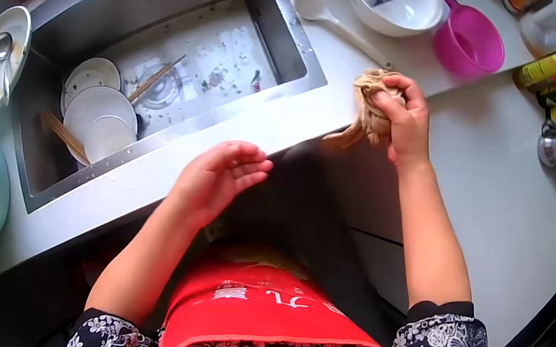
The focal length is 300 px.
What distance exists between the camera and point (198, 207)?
0.334 metres

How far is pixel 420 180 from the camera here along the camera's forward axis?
13.47 inches

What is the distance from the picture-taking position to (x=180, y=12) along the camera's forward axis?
63.5 cm

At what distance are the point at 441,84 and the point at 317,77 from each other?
0.239 meters

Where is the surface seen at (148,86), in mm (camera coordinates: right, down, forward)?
(-312, -200, 631)

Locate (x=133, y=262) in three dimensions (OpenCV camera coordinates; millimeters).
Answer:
(-179, 107, 316)

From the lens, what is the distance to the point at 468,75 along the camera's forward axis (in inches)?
16.71

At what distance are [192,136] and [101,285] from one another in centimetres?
25.6

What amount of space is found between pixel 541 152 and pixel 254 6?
0.833 metres

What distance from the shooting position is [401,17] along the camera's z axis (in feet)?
1.474

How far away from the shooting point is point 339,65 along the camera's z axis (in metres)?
0.455

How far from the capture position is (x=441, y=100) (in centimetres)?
57.4

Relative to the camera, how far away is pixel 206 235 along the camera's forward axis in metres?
1.208

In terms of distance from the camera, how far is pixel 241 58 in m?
0.645

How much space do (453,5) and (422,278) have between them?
478 mm

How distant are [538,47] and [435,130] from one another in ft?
1.261

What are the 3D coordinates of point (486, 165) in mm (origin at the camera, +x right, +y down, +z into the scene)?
(497, -14, 580)
